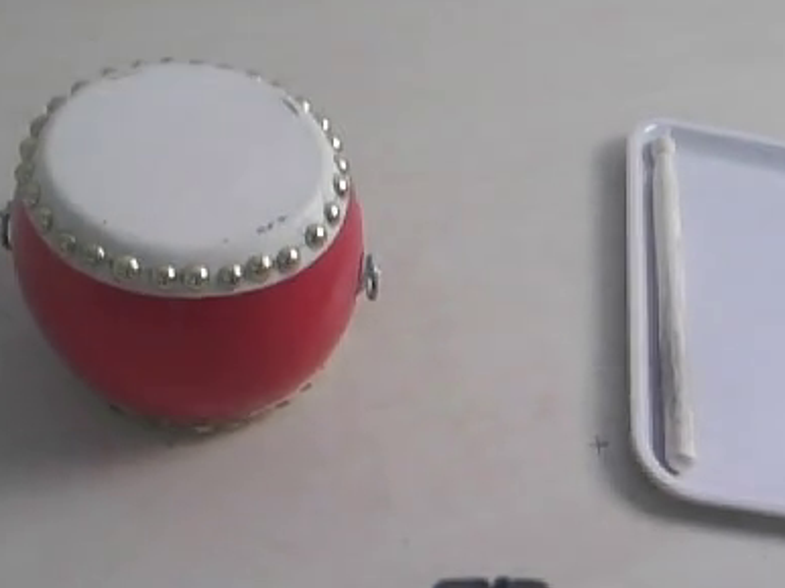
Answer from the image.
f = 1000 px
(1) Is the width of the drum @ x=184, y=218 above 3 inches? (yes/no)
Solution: yes
